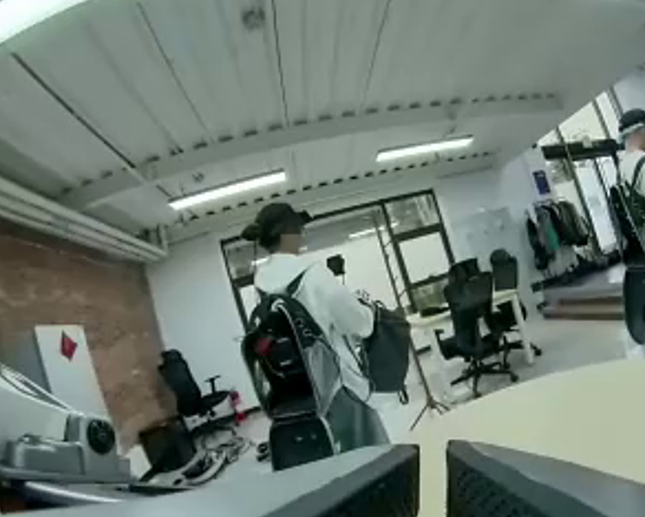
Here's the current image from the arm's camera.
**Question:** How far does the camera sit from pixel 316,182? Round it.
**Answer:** 492 cm

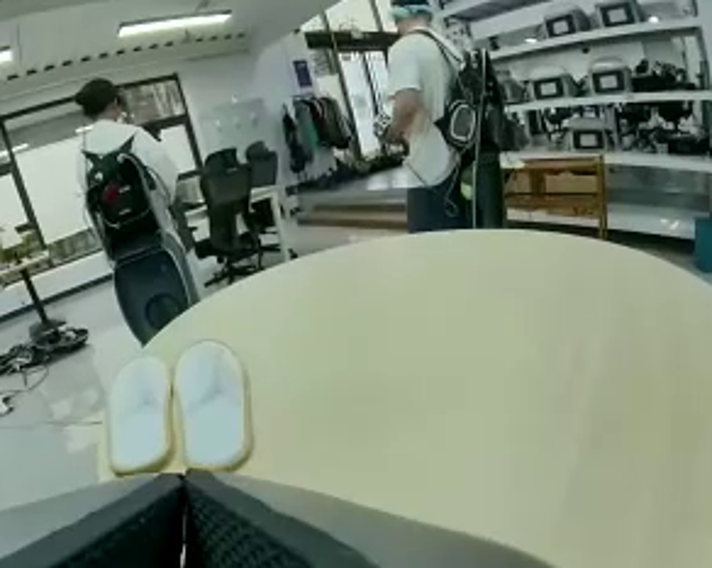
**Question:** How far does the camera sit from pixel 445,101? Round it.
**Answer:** 165 cm

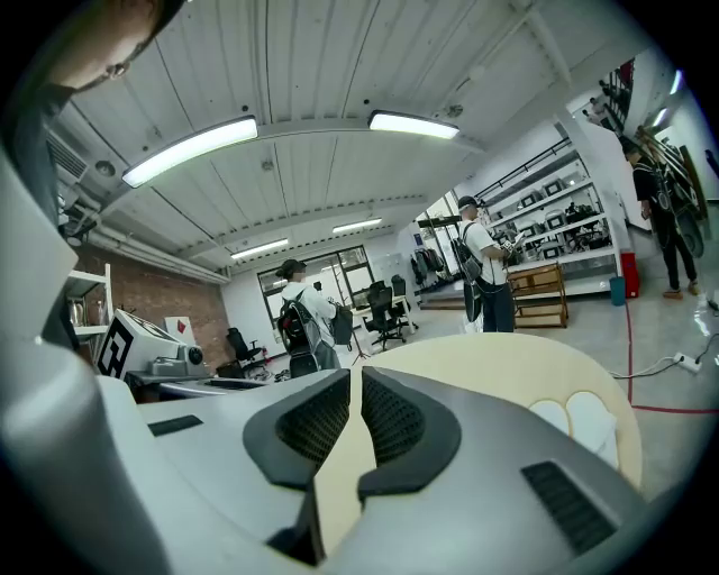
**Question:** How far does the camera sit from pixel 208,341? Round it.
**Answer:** 284 cm

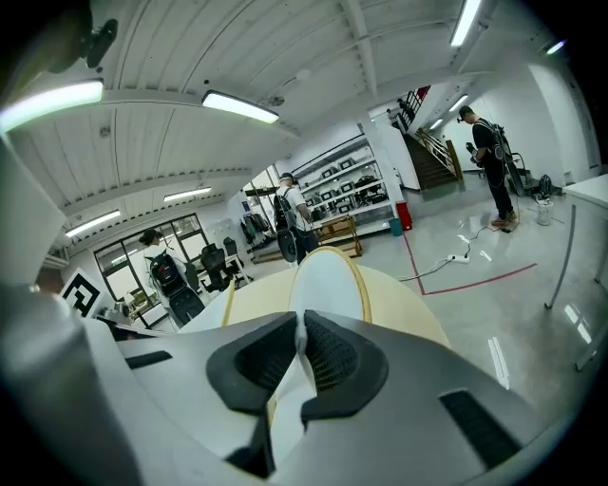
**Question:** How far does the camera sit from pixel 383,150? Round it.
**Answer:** 223 cm

